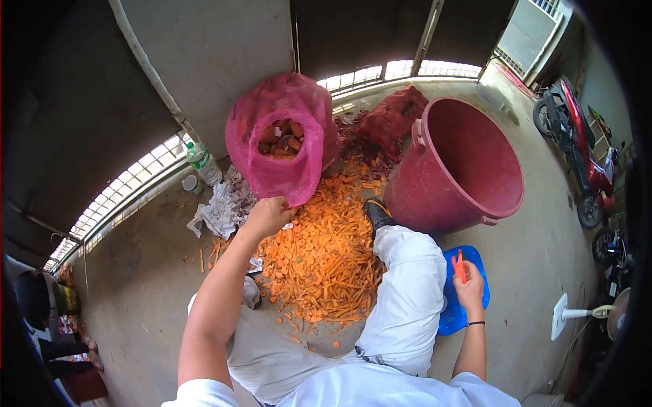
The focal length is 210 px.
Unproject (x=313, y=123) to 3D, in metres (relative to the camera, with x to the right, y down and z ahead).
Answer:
(-0.031, -0.258, 0.614)

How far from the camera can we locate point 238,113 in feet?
2.164

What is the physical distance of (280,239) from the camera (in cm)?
85.0

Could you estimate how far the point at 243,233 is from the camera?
39.4 centimetres

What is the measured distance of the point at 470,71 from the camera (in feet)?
4.740

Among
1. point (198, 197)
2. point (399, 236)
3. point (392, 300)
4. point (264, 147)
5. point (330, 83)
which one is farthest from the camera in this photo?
point (330, 83)

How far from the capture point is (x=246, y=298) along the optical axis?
1.735 ft

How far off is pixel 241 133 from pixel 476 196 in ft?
3.171

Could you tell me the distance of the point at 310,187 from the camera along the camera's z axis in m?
0.740

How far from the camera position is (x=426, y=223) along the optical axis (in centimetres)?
66.3

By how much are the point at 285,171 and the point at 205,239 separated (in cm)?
54.8

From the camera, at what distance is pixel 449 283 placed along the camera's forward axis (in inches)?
19.68

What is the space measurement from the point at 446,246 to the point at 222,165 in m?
1.249

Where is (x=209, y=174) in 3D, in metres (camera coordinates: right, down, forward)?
(-0.590, -0.170, 0.964)

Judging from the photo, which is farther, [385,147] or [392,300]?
[385,147]

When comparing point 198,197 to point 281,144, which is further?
point 198,197

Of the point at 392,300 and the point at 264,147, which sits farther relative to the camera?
the point at 264,147

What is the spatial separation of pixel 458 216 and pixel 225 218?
2.912 feet

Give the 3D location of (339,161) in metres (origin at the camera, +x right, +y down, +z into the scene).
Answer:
(0.084, -0.234, 1.051)

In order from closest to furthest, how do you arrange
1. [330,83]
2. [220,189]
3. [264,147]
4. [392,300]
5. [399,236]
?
1. [392,300]
2. [399,236]
3. [264,147]
4. [220,189]
5. [330,83]

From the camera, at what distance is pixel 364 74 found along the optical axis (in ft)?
3.660

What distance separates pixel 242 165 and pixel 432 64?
1.703 meters

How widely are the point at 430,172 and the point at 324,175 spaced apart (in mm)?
583
